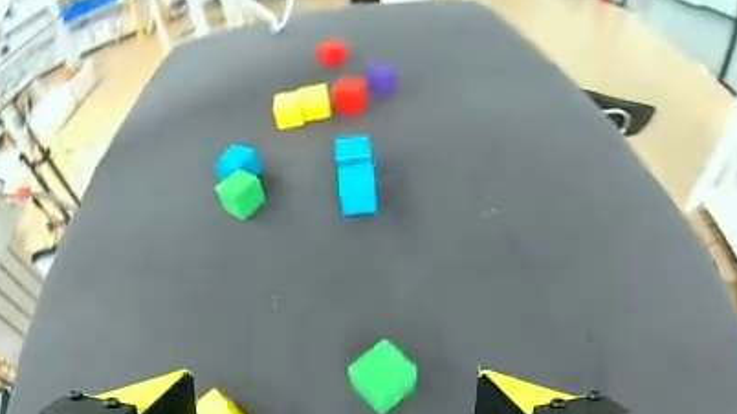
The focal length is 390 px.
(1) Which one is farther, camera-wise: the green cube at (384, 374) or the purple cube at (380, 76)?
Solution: My answer is the purple cube.
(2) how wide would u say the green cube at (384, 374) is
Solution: Probably around 3.4 cm.
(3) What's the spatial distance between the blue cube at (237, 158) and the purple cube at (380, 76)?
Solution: It's about 20.5 cm.
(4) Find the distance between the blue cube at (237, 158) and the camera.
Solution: 36.0 cm from the camera.
